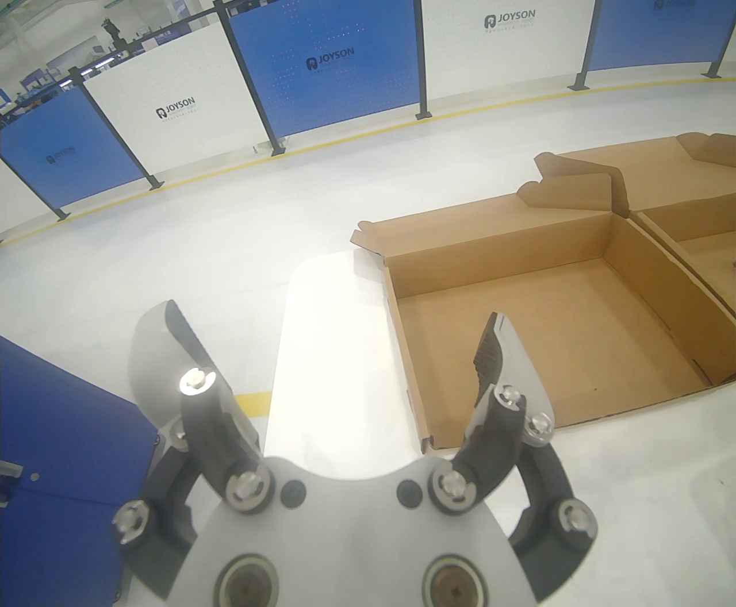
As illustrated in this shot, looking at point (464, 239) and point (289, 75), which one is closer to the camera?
point (464, 239)

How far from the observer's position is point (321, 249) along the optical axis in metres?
1.543

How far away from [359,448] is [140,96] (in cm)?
332.5

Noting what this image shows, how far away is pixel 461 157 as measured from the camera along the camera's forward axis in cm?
183.9

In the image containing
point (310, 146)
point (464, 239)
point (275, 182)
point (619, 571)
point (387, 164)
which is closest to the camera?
point (619, 571)

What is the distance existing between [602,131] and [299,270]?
2398mm

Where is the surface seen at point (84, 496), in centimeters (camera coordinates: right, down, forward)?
(-64.0, 46.4, 60.9)

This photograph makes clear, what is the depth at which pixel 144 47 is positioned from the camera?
2.038 m

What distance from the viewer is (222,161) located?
2.700 m

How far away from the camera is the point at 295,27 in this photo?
185.5 cm

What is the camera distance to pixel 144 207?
2503mm

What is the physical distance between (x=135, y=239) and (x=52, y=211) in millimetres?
1957

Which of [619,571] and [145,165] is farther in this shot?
[145,165]

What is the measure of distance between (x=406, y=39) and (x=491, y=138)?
97.6 centimetres

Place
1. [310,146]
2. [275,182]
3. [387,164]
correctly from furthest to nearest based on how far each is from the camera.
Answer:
[310,146] → [275,182] → [387,164]

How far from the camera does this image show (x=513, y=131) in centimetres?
194.4

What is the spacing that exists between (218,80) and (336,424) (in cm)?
292.2

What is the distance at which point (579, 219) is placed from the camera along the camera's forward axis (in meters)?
0.352

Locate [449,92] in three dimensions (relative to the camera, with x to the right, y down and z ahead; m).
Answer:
(0.853, -1.865, 2.294)

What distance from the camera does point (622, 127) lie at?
5.611 feet

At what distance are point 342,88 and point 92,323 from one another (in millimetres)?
2480

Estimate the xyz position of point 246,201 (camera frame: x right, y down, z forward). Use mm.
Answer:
(-893, -834, 2139)

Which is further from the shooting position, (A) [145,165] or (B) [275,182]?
(A) [145,165]
